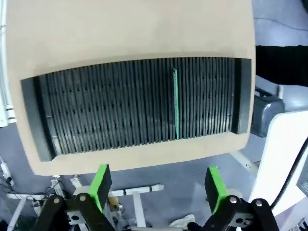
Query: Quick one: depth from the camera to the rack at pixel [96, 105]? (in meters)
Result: Looks like 0.335 m.
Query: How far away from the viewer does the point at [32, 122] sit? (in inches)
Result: It's 11.6 in away.
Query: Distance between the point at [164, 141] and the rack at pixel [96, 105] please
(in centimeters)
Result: My estimate is 16.5 cm.
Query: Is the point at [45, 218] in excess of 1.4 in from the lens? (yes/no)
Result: yes
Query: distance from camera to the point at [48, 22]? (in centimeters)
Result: It's 28.4 cm away.
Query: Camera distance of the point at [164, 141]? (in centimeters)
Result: 38.6 cm, roughly.
